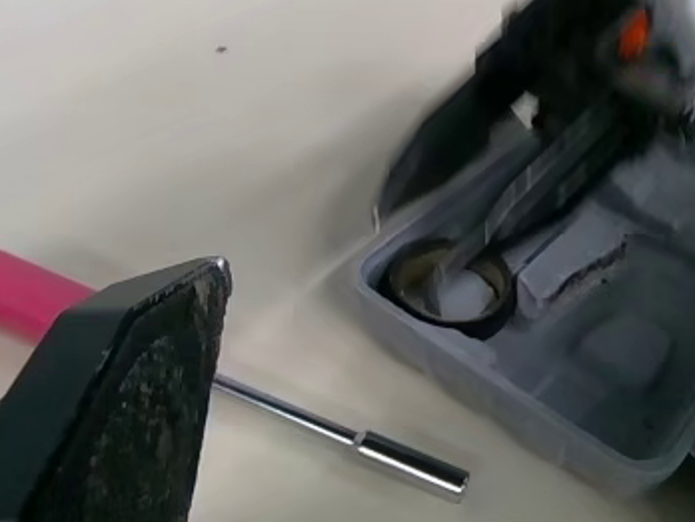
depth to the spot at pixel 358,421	9.3 inches
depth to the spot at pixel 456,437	9.2 inches
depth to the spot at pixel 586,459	8.5 inches
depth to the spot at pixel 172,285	3.5 inches
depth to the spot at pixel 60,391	2.6 inches
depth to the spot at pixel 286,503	8.6 inches
